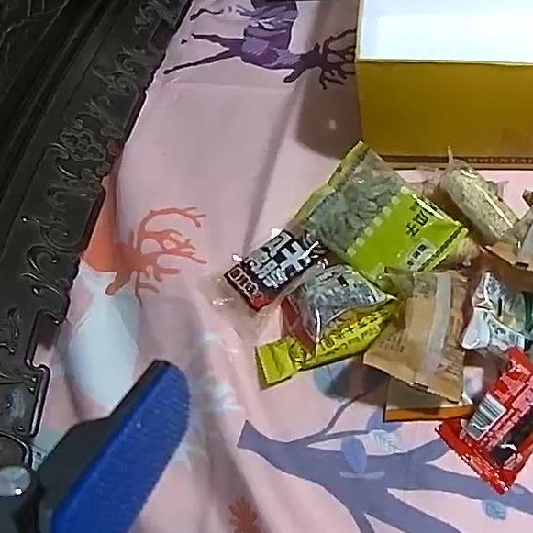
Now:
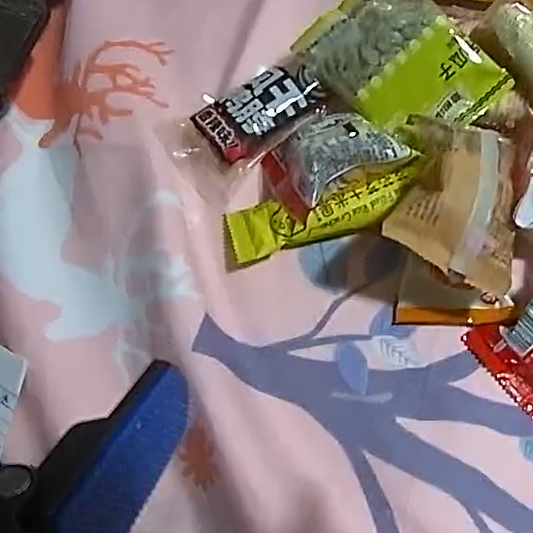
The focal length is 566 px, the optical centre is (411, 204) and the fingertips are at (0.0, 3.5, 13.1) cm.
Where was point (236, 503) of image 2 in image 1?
out of view
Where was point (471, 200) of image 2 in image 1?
[427, 333]
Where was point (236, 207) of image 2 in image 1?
[264, 342]
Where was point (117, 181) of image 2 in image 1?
[173, 327]
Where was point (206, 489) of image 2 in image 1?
out of view
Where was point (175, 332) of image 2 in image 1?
[225, 435]
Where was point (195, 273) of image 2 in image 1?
[237, 392]
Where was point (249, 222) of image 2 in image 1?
[273, 353]
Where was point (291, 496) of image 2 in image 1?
out of view
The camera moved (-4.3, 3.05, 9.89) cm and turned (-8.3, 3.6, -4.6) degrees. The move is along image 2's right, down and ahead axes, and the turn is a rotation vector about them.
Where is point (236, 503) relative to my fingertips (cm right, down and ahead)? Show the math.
Match in image 1: out of view, so can't triangulate
Depth by eye ≈ 21.3 cm
Right of the camera ≈ -7.7 cm
Down from the camera ≈ 13.0 cm
Offset = (right, down, depth) - fingertips = (-7.7, 13.0, 21.3) - (0.0, 3.5, 13.1) = (-7.7, 9.5, 8.2) cm
Is that point where the fingertips would close? no
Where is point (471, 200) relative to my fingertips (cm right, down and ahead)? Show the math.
Match in image 1: (427, 333)
Lens distortion: small
Corrected for the turn = (427, 333) rotated by (8.3, -3.6, 4.6) degrees = (385, 248)
Shift in x = 385 - 471 = -86 px
Pixels from centre = 385 - 411 = -26 px
Depth = (focal length × move right - pixels from centre × move ahead) / shift = (566 × (-4.3) - (-26) × 9.89) / (-86) = (-2433.8 - (-257.14)) / (-86) = -2176.66 / (-86) = 25.3 cm
Right of the camera = (x - centre x) × depth / focal length = (471 - 411) × 25.3 / 566 = 2.7 cm
Down from the camera = (y - centre y) × depth / focal length = (200 - 204) × 25.3 / 566 = -0.2 cm
Offset = (right, down, depth) - fingertips = (2.7, -0.2, 25.3) - (0.0, 3.5, 13.1) = (2.7, -3.7, 12.2) cm
Is that point where the fingertips would close? no
